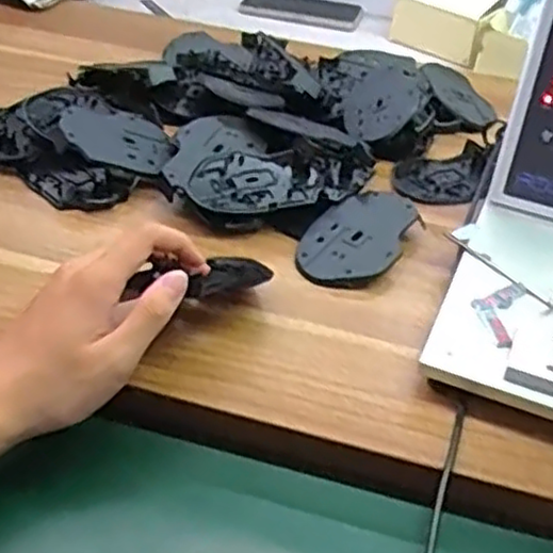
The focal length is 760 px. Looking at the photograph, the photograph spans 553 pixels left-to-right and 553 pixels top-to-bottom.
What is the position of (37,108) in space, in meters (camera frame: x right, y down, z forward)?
(-0.207, -0.146, 0.657)

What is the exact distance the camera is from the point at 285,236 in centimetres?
58.5

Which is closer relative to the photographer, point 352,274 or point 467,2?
point 352,274

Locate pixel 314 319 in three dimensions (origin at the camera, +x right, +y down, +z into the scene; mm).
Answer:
(27, 30, 535)

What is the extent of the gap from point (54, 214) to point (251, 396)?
0.242m

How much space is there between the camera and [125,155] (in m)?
0.632

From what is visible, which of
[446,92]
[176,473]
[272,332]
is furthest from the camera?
[446,92]

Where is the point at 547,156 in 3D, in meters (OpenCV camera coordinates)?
(0.204, -0.091, 0.573)

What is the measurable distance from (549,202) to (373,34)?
0.563 meters

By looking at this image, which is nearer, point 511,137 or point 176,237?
point 176,237

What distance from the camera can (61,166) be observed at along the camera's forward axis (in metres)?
0.650

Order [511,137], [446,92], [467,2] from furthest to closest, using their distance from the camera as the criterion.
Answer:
[467,2] > [446,92] > [511,137]

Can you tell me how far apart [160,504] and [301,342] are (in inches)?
5.35

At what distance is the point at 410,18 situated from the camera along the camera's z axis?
100.7 centimetres

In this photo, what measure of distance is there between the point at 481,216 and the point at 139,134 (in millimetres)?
296

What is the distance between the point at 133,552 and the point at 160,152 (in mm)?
356

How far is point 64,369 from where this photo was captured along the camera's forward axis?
0.406 metres

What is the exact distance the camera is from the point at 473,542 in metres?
0.419

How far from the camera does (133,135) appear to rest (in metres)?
0.653

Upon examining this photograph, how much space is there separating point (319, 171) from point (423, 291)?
5.21 inches

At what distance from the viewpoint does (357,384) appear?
0.477 m

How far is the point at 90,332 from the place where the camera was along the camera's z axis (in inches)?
16.35

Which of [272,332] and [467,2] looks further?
[467,2]
